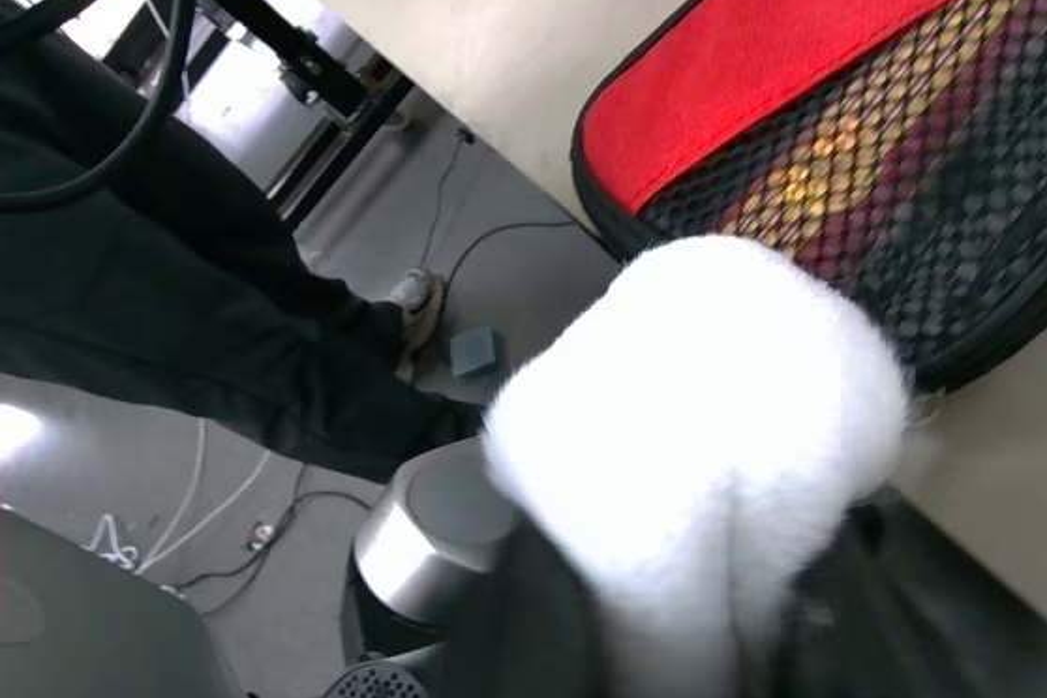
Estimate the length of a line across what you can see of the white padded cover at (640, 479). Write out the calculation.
Actual span ≈ 3.4 cm
Edge pixels: (494, 398), (803, 569)
Span in pixels = √((803 - 494)² + (569 - 398)²) = 353 px
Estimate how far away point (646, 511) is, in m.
0.062
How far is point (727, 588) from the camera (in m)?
0.065
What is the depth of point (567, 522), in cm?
6.5
